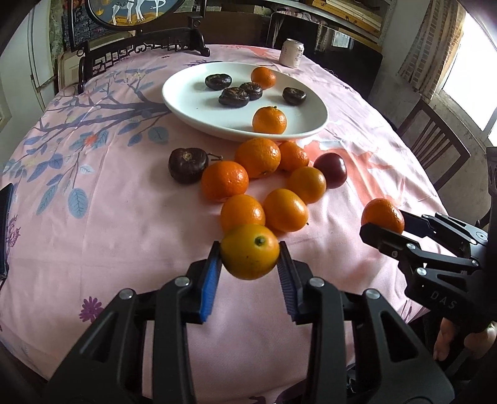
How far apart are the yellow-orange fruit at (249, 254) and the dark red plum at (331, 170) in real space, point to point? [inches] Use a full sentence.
Measured in 3D, the distance from the yellow-orange fruit at (249, 254) to the dark red plum at (331, 170) is 5.3 inches.

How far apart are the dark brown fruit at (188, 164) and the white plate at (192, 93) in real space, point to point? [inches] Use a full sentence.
Measured in 3D, the distance from the dark brown fruit at (188, 164) to the white plate at (192, 93) is 6.7 inches.

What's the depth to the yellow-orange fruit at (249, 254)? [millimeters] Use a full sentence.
The range from the camera to the yellow-orange fruit at (249, 254) is 96 millimeters.

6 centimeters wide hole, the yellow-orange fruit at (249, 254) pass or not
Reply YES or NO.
YES

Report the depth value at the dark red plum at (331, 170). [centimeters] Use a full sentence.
In camera coordinates, the dark red plum at (331, 170) has a depth of 18.3 centimeters.

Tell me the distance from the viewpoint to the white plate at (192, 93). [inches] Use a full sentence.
From where the picture was taken, the white plate at (192, 93) is about 10.5 inches away.

